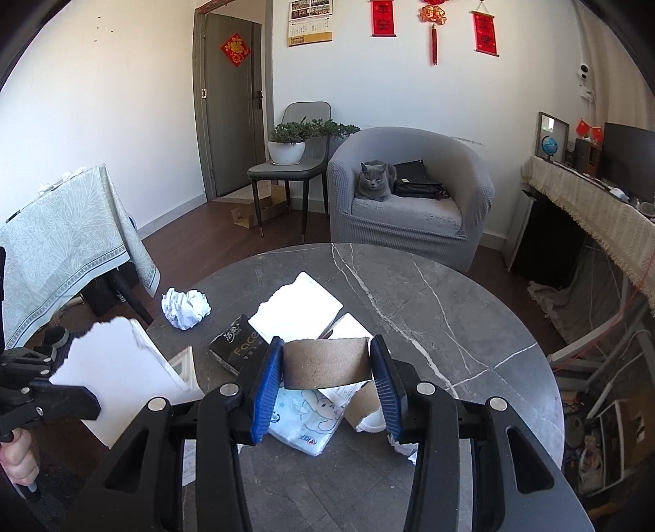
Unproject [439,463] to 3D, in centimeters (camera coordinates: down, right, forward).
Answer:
(4.6, 2.7, 4.4)

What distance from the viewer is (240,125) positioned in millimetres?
2203

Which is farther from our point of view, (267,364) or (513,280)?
(513,280)

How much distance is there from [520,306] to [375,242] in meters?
0.843

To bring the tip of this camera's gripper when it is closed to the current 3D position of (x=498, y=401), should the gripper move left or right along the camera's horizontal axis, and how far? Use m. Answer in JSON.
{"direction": "right", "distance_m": 0.057}

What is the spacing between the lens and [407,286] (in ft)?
1.062

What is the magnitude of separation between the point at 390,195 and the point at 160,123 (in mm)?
1949

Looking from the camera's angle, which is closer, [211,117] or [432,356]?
[432,356]

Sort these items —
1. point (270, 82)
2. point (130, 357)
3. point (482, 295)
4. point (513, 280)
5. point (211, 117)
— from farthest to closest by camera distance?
1. point (211, 117)
2. point (270, 82)
3. point (513, 280)
4. point (482, 295)
5. point (130, 357)

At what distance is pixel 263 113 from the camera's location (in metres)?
2.394

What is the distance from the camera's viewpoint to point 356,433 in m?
0.172

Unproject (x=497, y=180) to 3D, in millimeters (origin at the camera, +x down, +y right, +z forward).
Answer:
(-595, 1056, 1215)

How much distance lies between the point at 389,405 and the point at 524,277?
1.620 metres

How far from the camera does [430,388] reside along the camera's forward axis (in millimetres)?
75

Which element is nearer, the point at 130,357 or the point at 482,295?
the point at 130,357

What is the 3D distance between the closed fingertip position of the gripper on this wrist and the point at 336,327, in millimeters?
87

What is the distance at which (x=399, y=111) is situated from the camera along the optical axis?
124.0 cm

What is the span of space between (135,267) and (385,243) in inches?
38.49

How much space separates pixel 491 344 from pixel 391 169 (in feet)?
3.382

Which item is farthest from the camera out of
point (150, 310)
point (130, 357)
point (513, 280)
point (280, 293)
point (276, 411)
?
point (513, 280)

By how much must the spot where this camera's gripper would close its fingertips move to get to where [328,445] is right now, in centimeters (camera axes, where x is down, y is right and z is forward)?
(9.5, 0.0, 3.5)

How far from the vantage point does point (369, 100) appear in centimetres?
126.3

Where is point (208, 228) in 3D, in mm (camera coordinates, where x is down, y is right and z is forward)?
(-354, -892, 1719)

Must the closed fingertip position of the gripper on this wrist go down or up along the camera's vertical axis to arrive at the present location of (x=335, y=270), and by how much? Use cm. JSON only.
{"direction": "up", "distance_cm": 4.4}

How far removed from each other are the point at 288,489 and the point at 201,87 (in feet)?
8.679

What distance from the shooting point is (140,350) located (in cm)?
8.1

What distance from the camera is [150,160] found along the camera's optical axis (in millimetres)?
1535
